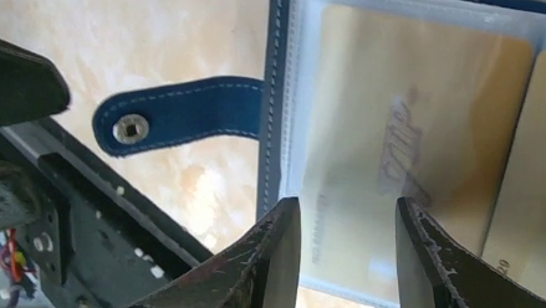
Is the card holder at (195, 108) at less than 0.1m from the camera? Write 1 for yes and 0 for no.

0

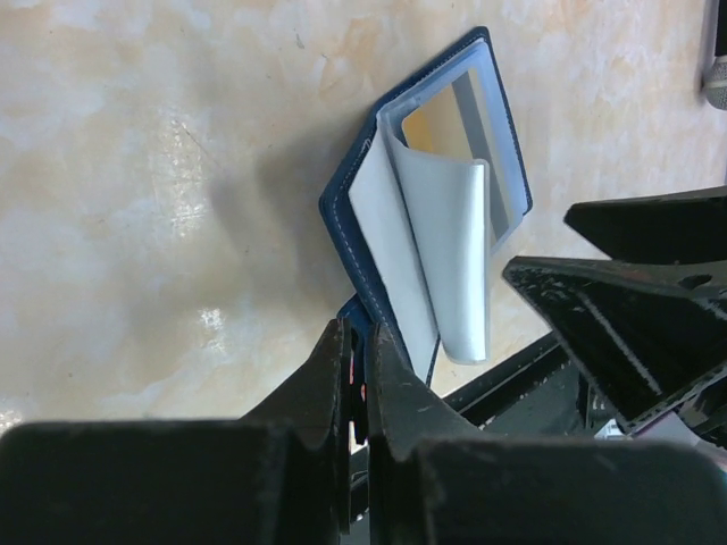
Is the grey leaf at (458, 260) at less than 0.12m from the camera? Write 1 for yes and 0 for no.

0

